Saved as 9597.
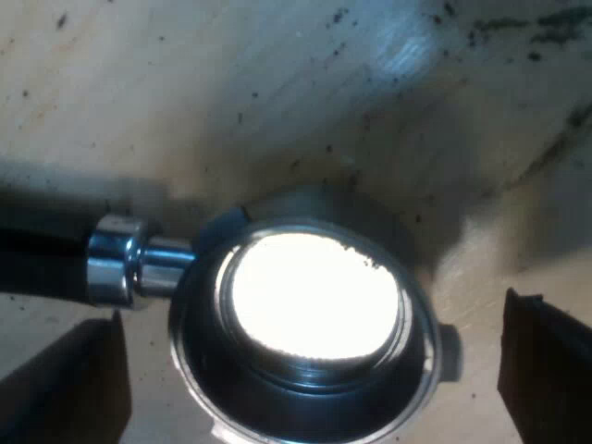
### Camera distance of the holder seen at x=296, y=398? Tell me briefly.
Close to 14.0 centimetres.

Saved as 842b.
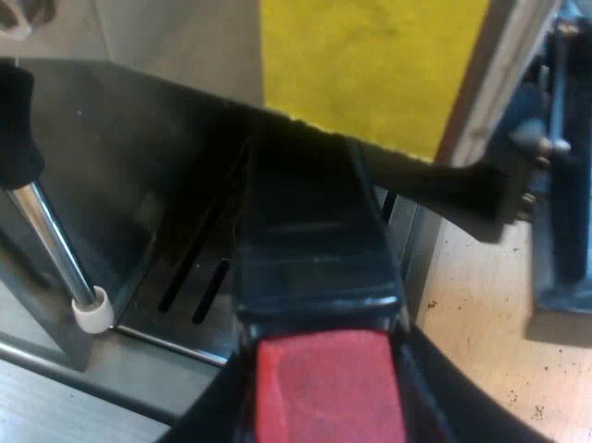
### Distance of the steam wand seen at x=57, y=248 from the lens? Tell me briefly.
Close to 17.3 centimetres.

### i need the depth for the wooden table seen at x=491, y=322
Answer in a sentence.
That's 31.3 centimetres.

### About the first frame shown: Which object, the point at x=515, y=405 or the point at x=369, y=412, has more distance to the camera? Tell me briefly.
Looks like the point at x=369, y=412.

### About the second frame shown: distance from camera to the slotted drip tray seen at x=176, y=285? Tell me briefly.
Approximately 25.0 centimetres.

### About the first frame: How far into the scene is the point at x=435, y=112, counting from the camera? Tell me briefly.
Roughly 13.3 centimetres from the viewpoint.

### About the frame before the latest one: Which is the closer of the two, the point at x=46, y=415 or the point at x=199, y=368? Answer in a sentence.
I'd say the point at x=46, y=415.

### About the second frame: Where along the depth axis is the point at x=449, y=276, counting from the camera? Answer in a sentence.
The point at x=449, y=276 sits about 32.7 centimetres away.

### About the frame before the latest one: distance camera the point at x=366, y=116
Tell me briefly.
Somewhere near 13.7 centimetres.

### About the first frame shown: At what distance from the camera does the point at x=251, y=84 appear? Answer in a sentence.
The depth is 14.1 centimetres.

